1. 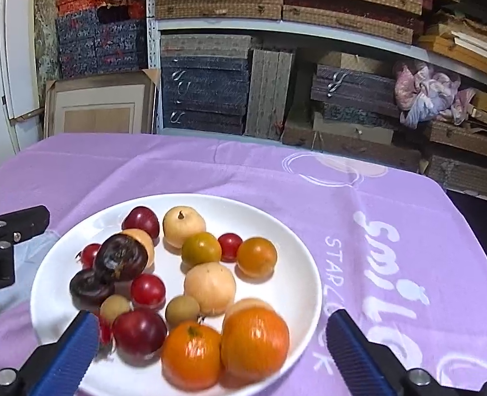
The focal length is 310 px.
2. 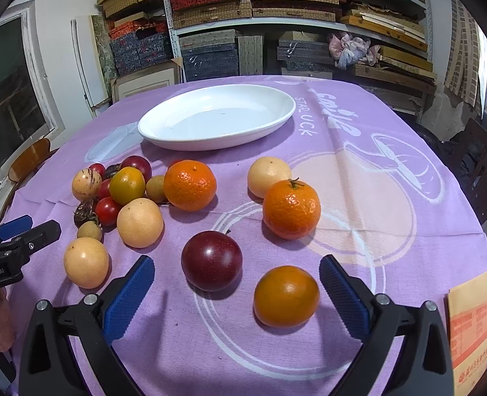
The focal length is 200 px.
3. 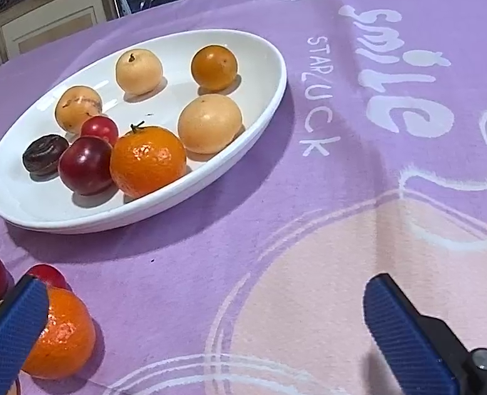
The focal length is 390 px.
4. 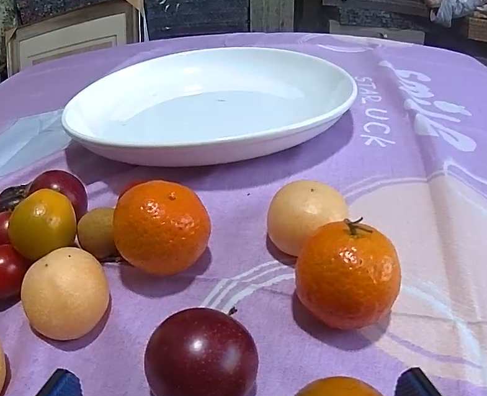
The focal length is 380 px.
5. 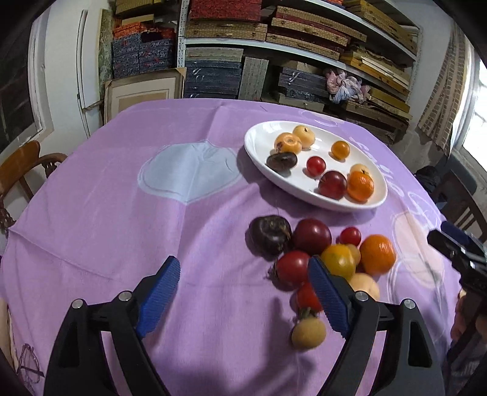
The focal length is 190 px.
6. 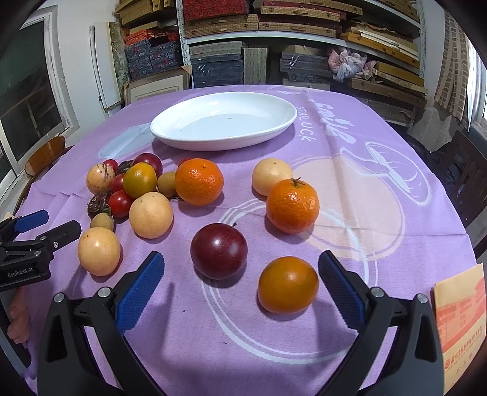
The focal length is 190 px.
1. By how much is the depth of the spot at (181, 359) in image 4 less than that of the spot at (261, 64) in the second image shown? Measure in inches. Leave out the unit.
41.2
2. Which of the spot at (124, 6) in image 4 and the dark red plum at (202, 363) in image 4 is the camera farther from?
spot at (124, 6) in image 4
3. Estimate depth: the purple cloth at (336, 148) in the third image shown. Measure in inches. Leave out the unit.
9.6
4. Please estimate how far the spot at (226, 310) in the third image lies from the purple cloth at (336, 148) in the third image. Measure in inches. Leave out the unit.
4.9
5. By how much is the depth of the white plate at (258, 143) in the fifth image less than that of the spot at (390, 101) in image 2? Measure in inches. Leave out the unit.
27.2
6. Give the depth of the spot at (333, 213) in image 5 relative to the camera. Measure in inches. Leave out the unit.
9.3
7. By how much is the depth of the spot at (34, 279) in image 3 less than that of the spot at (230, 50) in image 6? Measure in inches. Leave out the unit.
36.8
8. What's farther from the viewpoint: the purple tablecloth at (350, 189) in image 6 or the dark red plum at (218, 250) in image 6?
purple tablecloth
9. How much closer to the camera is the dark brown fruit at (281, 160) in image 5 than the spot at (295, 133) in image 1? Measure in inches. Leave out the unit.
40.7
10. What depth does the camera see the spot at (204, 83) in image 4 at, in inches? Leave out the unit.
16.0
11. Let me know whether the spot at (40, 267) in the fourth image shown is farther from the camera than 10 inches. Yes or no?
no
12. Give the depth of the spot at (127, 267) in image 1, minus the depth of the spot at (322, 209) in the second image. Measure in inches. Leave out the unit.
2.3
